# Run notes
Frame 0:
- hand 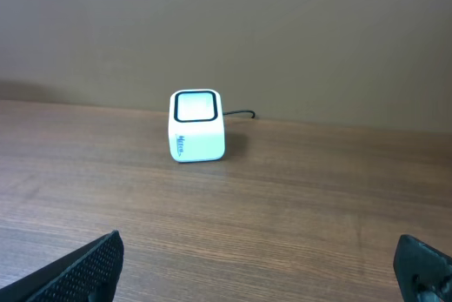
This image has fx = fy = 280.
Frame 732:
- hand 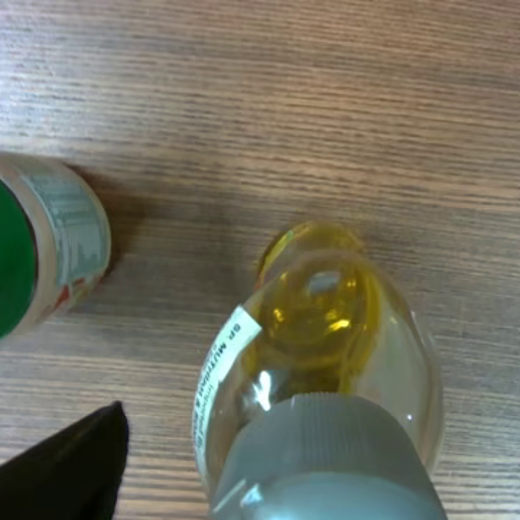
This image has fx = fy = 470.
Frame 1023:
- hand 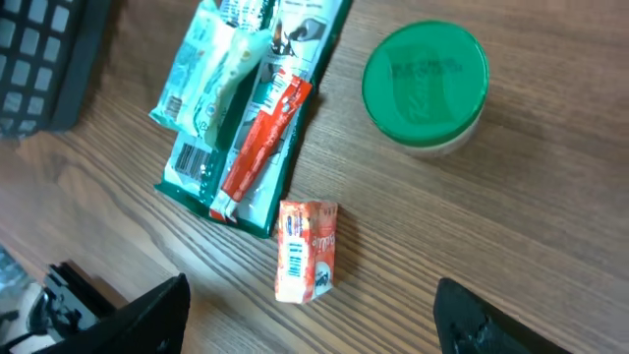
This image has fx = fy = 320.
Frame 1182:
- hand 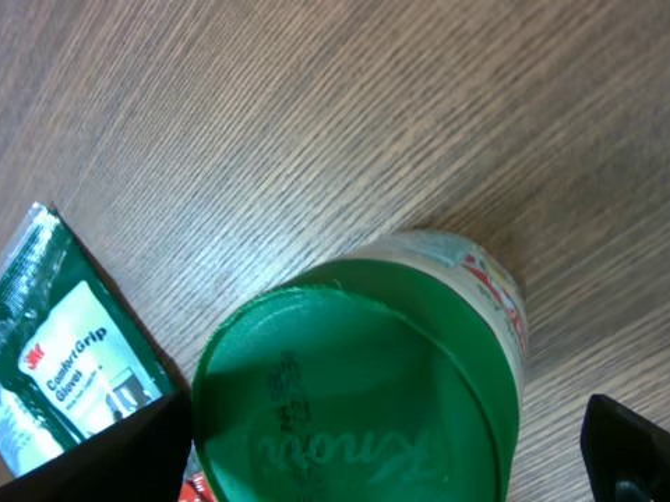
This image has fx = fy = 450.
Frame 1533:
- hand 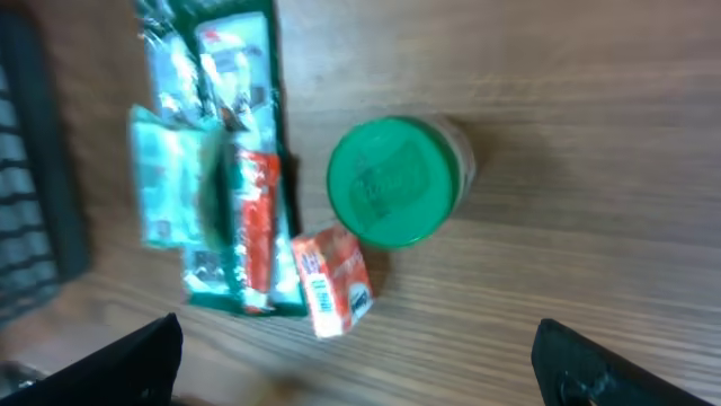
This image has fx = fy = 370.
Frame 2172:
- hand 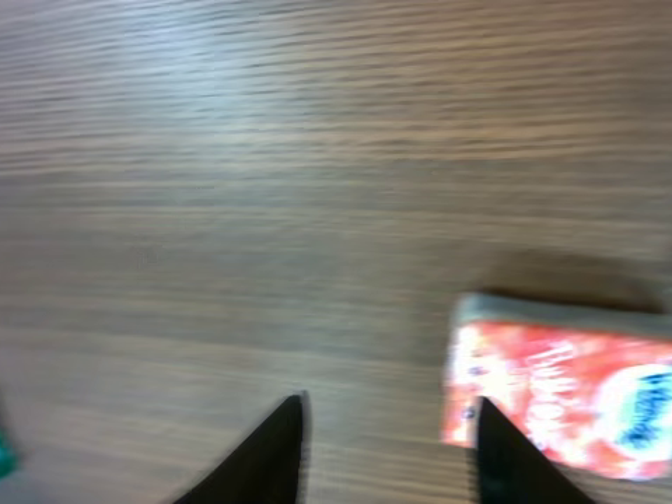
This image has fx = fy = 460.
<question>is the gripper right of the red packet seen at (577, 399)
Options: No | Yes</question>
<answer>No</answer>
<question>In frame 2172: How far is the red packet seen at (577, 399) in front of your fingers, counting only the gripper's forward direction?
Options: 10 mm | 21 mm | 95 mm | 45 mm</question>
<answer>45 mm</answer>
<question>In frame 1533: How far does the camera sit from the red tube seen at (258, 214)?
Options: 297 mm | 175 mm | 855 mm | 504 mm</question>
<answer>297 mm</answer>
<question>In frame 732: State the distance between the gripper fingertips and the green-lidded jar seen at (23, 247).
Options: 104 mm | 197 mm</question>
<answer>104 mm</answer>
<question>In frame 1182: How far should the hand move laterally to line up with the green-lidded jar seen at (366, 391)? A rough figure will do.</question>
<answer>4 mm to the left</answer>
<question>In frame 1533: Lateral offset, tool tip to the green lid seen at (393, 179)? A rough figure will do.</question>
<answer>17 mm to the right</answer>
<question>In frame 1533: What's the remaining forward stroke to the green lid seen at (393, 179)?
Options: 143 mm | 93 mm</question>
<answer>93 mm</answer>
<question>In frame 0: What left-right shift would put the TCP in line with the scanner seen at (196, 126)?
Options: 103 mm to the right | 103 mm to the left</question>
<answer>103 mm to the left</answer>
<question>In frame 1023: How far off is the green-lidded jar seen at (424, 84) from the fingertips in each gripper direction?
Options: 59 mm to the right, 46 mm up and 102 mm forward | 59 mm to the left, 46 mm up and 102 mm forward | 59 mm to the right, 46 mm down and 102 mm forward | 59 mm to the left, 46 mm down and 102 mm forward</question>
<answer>59 mm to the right, 46 mm up and 102 mm forward</answer>
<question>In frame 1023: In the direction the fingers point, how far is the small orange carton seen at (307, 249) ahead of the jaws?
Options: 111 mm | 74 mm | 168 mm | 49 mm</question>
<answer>111 mm</answer>
